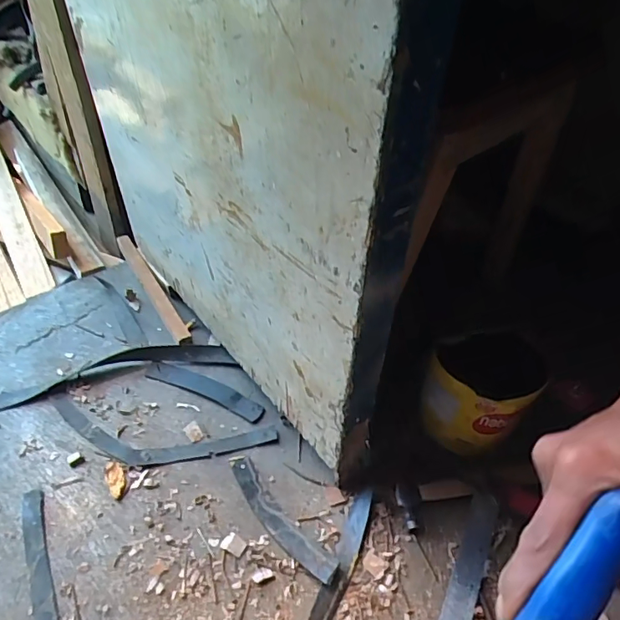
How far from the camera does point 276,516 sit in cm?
67.5

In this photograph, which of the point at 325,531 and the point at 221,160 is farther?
the point at 325,531

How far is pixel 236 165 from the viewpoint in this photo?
0.490 m

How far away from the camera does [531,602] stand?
0.253 meters

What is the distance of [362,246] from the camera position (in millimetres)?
394

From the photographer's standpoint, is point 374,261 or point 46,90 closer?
point 374,261

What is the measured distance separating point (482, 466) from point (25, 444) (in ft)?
2.170

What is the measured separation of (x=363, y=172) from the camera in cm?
35.5

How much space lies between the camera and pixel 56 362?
2.678 feet

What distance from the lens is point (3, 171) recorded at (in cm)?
107.8

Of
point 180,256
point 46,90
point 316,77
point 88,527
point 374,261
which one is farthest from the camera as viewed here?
point 46,90

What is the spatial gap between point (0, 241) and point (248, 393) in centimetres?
64.1

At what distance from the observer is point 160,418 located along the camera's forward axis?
0.769m

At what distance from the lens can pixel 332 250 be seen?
43.2 cm

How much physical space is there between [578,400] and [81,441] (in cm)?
75.2

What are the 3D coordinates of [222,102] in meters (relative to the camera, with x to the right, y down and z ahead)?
(-0.080, -0.191, 0.460)

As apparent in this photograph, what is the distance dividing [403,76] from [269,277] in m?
0.294

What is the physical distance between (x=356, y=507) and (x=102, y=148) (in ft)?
2.367

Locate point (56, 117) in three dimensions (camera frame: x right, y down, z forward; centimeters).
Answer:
(-48.2, -36.6, 95.1)

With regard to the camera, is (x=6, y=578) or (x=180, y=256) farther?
(x=180, y=256)

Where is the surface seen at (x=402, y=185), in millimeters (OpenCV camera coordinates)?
(68, -92, 370)

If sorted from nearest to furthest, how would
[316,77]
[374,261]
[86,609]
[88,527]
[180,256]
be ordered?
1. [316,77]
2. [374,261]
3. [86,609]
4. [88,527]
5. [180,256]

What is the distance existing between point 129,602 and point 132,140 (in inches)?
23.62
